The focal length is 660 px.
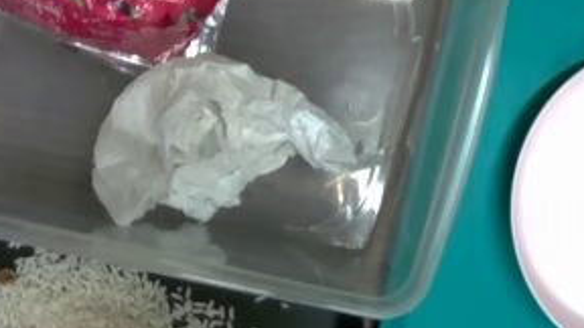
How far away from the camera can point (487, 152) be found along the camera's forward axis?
1.208 ft

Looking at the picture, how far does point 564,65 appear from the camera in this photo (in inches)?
14.44

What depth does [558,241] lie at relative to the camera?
0.361 metres

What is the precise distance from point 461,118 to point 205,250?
13.6 centimetres

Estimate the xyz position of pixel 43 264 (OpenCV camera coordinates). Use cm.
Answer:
(-12.7, 5.3, 37.2)

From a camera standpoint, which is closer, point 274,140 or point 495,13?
point 495,13

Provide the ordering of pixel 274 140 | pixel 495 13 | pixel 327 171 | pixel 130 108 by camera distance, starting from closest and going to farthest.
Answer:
1. pixel 495 13
2. pixel 130 108
3. pixel 274 140
4. pixel 327 171

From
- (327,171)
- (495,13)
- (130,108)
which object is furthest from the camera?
(327,171)

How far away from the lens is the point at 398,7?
0.368 metres

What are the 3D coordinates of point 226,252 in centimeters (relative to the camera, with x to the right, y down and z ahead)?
(-3.1, 4.3, 33.0)

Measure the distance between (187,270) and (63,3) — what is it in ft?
0.488

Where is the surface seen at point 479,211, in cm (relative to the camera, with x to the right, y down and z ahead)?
(10.8, 2.7, 36.8)

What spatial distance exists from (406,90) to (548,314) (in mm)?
151

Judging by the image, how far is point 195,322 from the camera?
37.1 cm

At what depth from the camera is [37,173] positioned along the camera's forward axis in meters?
0.373

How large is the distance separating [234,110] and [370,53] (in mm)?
87

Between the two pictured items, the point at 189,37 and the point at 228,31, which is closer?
the point at 189,37

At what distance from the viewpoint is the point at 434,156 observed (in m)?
0.291

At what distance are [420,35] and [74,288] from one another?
0.759ft

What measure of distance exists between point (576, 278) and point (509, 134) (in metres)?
0.093

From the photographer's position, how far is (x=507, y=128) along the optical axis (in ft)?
1.207

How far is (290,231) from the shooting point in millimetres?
370

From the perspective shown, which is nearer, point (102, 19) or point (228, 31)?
point (102, 19)
